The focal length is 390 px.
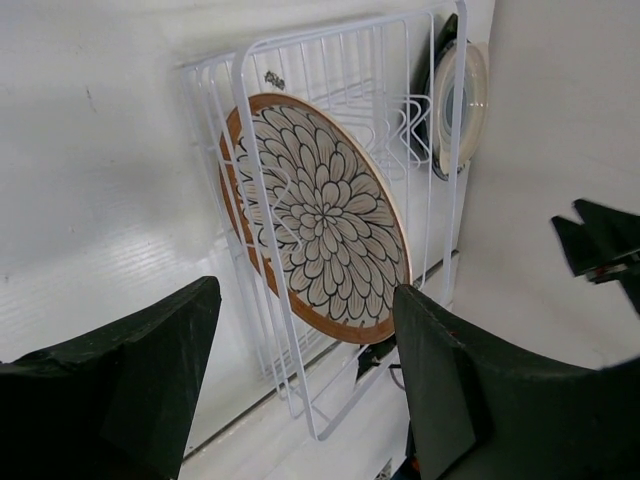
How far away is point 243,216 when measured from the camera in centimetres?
37.2

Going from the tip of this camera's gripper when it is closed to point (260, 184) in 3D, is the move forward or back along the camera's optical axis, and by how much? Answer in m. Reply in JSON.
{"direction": "forward", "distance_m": 0.116}

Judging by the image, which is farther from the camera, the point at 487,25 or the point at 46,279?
the point at 487,25

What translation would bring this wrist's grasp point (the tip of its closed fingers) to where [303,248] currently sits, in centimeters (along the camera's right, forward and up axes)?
(-0.9, 21.2, 1.2)

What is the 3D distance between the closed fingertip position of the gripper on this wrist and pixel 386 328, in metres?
0.15

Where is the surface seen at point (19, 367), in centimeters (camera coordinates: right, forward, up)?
(-4.8, 6.2, -2.0)

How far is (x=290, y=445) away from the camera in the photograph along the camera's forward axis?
23.79 inches

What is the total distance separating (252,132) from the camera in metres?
0.25

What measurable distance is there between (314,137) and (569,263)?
1.353ft

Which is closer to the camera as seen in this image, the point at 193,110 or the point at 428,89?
the point at 193,110

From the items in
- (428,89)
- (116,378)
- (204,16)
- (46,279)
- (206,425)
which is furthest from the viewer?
(428,89)

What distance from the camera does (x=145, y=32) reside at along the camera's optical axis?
0.28 m

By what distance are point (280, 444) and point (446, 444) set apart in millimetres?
565

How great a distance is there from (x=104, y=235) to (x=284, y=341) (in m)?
0.28

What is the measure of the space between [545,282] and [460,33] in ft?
1.97

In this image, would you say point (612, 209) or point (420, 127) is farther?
point (420, 127)

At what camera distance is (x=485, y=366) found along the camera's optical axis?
0.225 ft

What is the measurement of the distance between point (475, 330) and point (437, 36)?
0.61 meters

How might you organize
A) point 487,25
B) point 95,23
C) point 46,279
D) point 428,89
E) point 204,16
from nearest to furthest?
point 95,23, point 46,279, point 204,16, point 428,89, point 487,25

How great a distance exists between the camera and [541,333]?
2.809 feet

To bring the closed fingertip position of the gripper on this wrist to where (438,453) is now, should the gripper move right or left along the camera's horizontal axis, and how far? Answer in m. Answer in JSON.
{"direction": "right", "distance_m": 0.033}

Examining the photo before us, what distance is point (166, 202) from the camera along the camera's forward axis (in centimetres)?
33.5

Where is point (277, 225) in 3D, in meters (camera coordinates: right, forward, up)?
(-0.040, 0.369, 0.017)

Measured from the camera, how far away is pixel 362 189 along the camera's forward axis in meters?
0.27

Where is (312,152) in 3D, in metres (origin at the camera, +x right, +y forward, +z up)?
(-0.006, 0.293, 0.068)

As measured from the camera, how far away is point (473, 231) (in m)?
0.89

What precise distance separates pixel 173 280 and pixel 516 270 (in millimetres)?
747
